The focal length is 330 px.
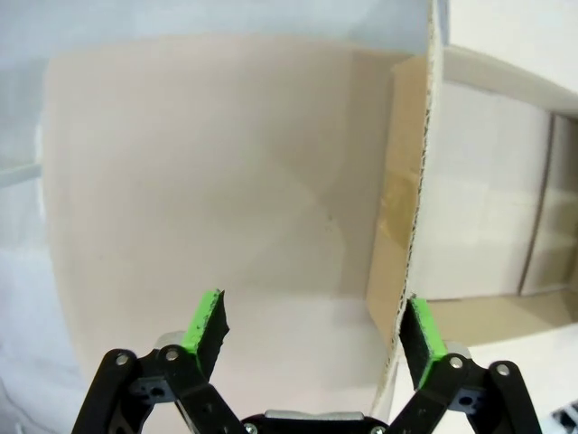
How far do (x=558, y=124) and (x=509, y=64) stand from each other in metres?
0.210

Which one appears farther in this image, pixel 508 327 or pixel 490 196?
pixel 490 196

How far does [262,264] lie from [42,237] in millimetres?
264

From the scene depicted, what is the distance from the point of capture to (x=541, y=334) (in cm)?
26.4

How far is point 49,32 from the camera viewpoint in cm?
25.0

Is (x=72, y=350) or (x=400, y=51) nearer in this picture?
(x=400, y=51)

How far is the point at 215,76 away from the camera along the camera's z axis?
0.920 ft

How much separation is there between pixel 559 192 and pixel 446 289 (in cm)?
20.6

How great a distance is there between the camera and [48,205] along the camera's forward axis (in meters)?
0.299

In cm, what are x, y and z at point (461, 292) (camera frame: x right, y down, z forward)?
(20.6, 8.5, 35.1)

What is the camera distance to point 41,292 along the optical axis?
0.326 meters

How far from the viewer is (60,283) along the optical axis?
12.73 inches

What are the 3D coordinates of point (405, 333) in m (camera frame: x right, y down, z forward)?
(0.050, 0.048, 0.130)

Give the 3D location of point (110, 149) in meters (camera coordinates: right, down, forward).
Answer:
(-0.180, -0.073, 0.291)

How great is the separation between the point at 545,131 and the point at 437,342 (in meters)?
0.362

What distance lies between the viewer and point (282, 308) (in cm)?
34.6

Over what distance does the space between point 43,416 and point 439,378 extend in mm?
643

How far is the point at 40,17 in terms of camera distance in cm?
24.3

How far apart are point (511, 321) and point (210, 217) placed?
0.341 metres

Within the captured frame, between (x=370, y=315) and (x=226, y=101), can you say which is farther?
(x=370, y=315)

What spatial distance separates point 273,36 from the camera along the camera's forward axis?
0.274 metres
